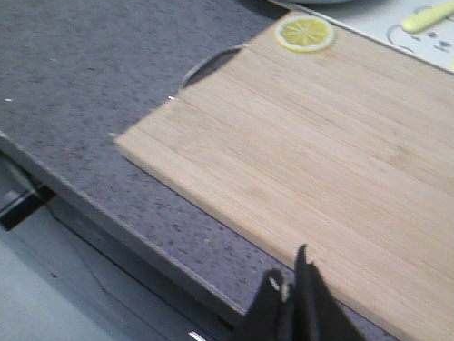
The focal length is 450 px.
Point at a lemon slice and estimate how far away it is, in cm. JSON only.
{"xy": [303, 34], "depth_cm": 43.3}
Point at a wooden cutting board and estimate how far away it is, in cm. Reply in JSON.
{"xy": [427, 188], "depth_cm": 32.7}
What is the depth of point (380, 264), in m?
0.288
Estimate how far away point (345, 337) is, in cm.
8.0
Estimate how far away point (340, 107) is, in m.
0.376
